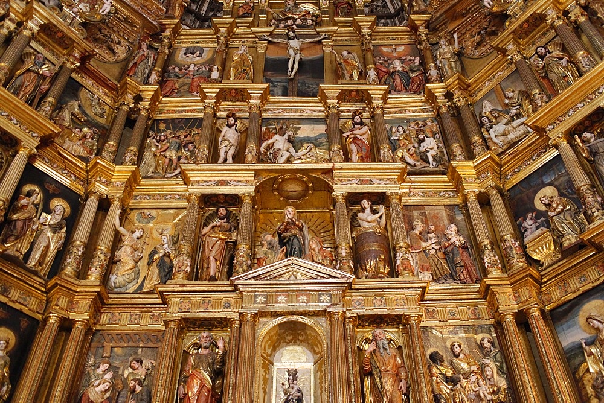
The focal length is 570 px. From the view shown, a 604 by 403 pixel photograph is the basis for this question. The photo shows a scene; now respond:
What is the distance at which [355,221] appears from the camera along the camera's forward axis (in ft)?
41.6

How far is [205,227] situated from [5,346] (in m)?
4.49

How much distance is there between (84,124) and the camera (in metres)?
13.5

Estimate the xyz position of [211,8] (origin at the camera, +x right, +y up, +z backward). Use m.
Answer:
(-3.13, 6.66, -19.52)

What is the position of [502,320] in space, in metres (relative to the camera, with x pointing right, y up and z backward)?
(3.62, -2.15, -10.26)

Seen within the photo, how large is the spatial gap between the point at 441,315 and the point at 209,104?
8173 millimetres

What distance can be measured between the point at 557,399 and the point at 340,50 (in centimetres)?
1157

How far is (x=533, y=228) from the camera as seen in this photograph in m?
11.2

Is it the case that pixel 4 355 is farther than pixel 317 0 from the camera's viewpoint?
No

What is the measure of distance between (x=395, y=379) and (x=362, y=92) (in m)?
8.15

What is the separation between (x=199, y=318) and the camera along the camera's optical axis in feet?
33.8

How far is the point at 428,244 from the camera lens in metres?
12.1

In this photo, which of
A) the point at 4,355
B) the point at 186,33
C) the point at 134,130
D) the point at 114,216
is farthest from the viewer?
the point at 186,33

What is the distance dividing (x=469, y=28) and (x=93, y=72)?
10379 mm

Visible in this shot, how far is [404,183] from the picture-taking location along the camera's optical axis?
13.1 metres

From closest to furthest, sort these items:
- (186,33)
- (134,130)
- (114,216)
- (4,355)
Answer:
(4,355) < (114,216) < (134,130) < (186,33)

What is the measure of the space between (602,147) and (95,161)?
33.9 ft

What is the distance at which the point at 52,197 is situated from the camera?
1159 centimetres

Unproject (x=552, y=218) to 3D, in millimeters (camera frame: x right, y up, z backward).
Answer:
(4806, -319, -10891)

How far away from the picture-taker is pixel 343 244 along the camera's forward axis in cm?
1161

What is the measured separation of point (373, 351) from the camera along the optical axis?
32.9 feet

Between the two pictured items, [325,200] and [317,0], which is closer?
[325,200]

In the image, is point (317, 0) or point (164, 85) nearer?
point (164, 85)
